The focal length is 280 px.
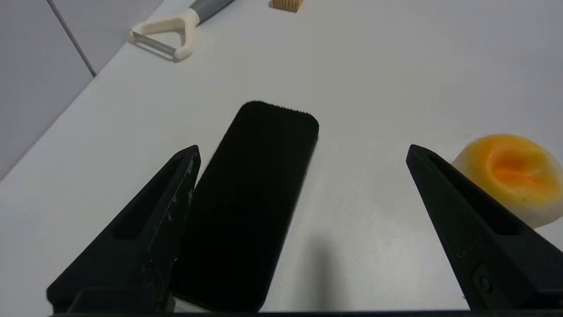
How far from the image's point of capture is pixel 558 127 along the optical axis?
231 mm

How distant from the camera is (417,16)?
1.036 ft

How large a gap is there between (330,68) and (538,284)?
0.224 m

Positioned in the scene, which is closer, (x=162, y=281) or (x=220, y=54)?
(x=162, y=281)

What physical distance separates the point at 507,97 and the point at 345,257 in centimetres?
21.4

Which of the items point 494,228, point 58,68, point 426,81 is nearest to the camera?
point 494,228

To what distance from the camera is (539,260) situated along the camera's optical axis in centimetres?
6.6

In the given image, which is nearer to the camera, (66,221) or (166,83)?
(66,221)

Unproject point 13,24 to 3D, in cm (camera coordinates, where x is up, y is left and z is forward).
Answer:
(7.9, 15.9, 16.9)

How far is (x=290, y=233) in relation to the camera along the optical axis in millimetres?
171

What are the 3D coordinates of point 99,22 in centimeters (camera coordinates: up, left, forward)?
(10.9, 14.7, 22.9)

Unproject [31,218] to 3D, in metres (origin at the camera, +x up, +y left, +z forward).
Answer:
(-0.037, 0.148, 0.168)

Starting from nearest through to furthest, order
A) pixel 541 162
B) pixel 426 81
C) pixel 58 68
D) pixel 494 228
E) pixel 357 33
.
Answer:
pixel 494 228 → pixel 541 162 → pixel 58 68 → pixel 426 81 → pixel 357 33

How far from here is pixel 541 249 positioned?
69 mm

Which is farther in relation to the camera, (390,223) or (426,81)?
(426,81)

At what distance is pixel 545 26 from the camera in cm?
31.8

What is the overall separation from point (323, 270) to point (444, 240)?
0.082 meters

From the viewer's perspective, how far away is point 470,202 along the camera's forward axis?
86 mm

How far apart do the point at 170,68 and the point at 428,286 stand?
25.0cm

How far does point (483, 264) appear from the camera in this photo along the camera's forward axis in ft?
0.246

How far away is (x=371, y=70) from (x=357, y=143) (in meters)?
0.087

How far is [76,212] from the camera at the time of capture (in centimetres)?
17.2

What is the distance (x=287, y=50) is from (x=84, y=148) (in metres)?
0.187
